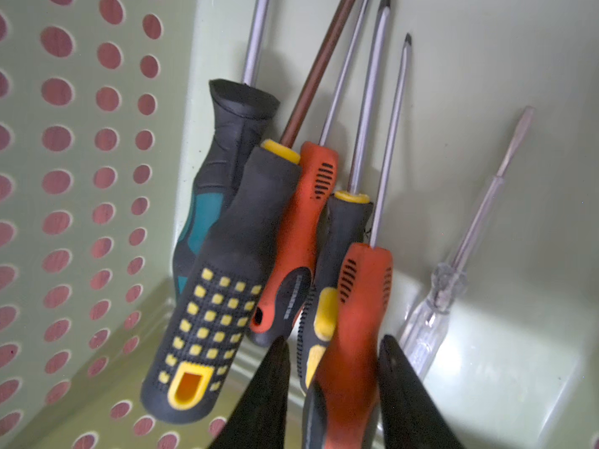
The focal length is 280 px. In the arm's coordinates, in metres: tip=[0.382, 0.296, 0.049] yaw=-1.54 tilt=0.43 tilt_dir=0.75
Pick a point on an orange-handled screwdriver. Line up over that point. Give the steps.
Orange-handled screwdriver: at (361, 294)
Going straight down, the gripper lands at: (342, 355)
Offset right in the picture ≈ 0.006 m
Offset up in the picture ≈ 0.022 m
Picture right, in the arm's axes = (cos(yaw), sin(yaw)) = (cos(-1.54), sin(-1.54)) = (0.031, -1.000)
Picture up, in the arm's axes = (-sin(yaw), cos(yaw)) = (1.000, 0.031)
Move = offset right × picture right + offset up × picture up = 0.006 × (0.031, -1.000) + 0.022 × (1.000, 0.031) = (0.022, -0.005) m
Target = tip + move = (0.382, 0.296) + (0.022, -0.005) = (0.404, 0.291) m
Length of the move = √(0.022² + (-0.005)²) = 0.023 m
Lined up already (within 0.02 m)? 0.023 ≥ 0.02, so no
